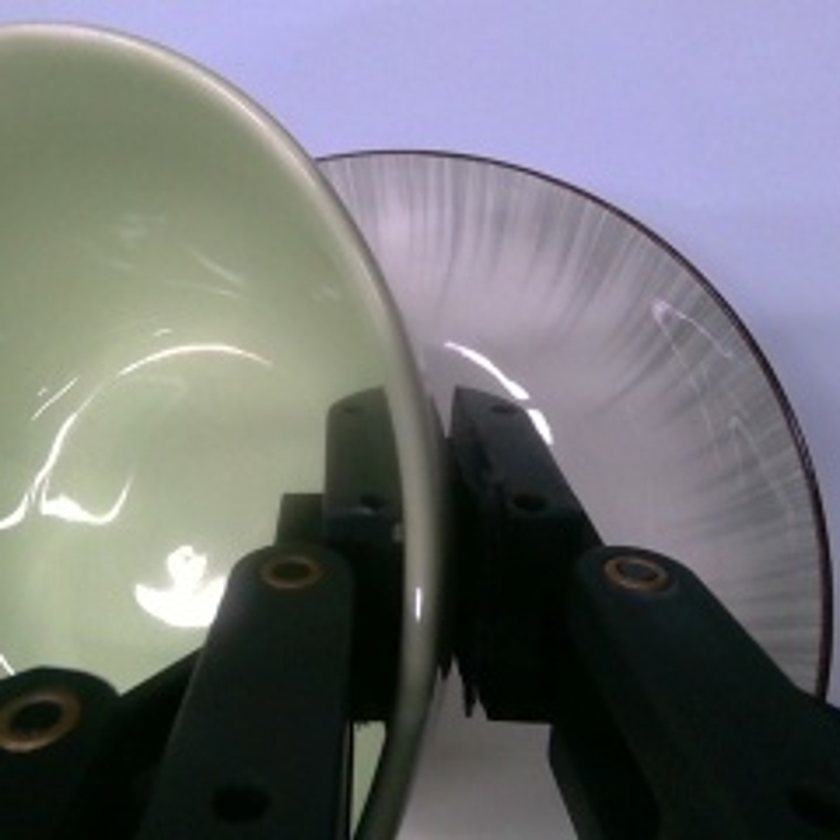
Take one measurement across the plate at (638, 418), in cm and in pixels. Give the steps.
True size ≈ 12.9 cm
Edges: (320, 162), (820, 527)
Size in the image = √((820 - 320)² + (527 - 162)²) = 619 px
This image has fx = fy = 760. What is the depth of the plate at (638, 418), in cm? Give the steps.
Distance from the camera = focal length × true size / size in the image = 760 × 12.9 / 619 = 15.8 cm
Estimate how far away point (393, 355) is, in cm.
8.3
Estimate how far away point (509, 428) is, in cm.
9.4
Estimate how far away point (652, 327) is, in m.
0.148
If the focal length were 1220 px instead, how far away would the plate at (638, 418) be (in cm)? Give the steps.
Distance from the camera = focal length × true size / size in the image = 1220 × 12.9 / 619 = 25.4 cm
